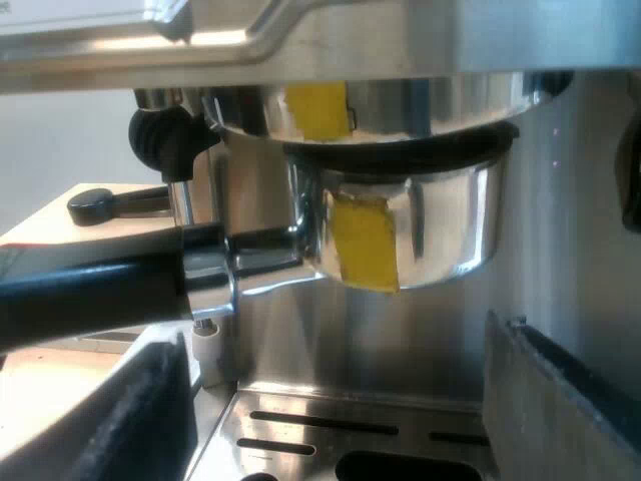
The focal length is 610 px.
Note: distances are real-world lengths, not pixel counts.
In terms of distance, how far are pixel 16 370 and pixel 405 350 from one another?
28.5 centimetres

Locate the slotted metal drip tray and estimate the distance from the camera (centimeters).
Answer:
(321, 426), 26.1 centimeters

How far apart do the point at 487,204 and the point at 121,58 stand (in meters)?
0.094

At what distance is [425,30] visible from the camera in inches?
3.67

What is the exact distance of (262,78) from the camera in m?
0.105

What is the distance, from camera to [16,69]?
115 millimetres

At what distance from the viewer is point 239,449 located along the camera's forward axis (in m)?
0.254

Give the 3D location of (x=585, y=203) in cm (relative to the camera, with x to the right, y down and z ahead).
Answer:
(8.8, -1.6, 21.3)

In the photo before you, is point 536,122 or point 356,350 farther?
point 356,350

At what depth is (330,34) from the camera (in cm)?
9.7

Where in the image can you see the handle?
(100, 291)

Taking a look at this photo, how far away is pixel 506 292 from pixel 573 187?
4.7 cm

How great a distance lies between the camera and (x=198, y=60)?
0.105 m

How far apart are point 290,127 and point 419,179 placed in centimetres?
3.4

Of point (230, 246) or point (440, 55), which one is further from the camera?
point (230, 246)

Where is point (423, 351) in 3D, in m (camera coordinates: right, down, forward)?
(0.040, 0.042, 0.259)

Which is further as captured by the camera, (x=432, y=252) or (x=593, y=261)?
(x=593, y=261)

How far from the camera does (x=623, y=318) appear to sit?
228 millimetres

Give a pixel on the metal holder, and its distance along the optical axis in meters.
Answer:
(406, 235), 0.154 meters

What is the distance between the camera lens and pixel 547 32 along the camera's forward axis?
3.60 inches

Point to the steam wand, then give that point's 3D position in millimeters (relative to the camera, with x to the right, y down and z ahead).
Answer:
(185, 215), at (-57, -14, 245)
